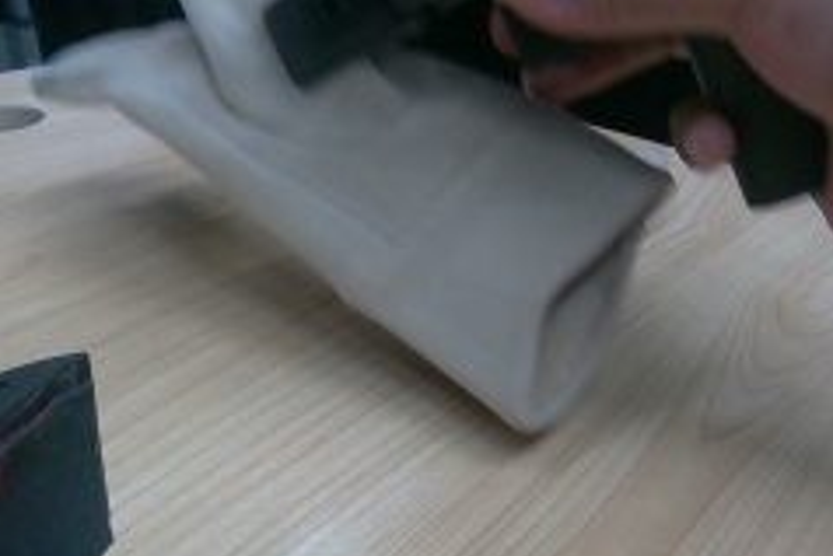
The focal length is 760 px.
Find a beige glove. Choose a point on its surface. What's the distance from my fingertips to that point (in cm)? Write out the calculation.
Where the fingertips would meet: at (467, 411), depth ≈ 11.4 cm
Beige glove: at (456, 204), depth ≈ 20.4 cm
Ahead = object depth - fingertip depth = 20.4 - 11.4 = 9.0 cm
Right of the fingertips ≈ 0.5 cm
Down from the fingertips ≈ -4.9 cm
Straight-line distance = √(ahead² + right² + down²) = √(9.0² + 0.5² + (-4.9)²) = 10.3 cm
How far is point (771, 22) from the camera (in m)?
0.148
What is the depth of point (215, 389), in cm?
21.7
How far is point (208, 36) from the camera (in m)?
0.221
